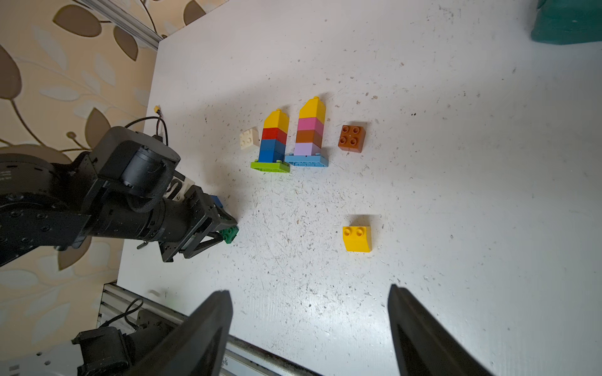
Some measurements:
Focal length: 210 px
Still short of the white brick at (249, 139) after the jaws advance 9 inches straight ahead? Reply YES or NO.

YES

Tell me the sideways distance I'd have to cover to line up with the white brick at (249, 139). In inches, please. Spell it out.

left four inches

